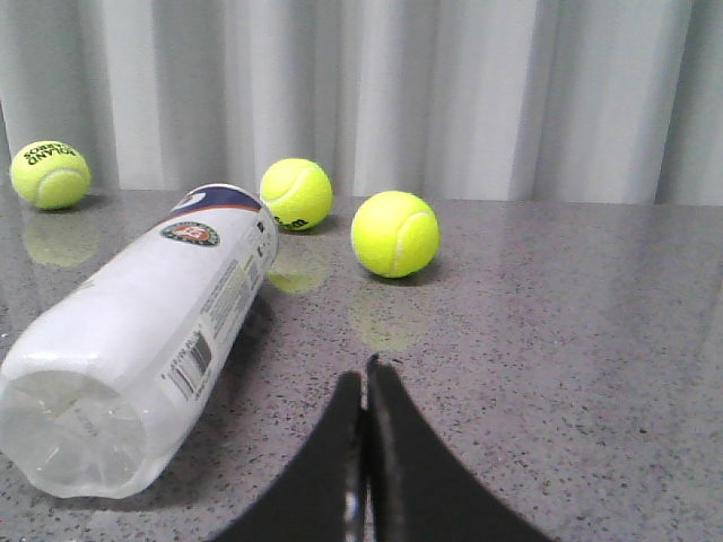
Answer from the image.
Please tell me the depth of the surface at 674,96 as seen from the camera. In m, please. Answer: 0.649
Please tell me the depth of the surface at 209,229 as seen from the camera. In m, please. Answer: 0.300
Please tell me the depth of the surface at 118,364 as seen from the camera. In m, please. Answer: 0.193
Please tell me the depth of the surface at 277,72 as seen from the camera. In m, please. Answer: 0.618
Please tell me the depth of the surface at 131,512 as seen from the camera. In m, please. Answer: 0.214
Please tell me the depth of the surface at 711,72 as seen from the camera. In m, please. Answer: 0.636
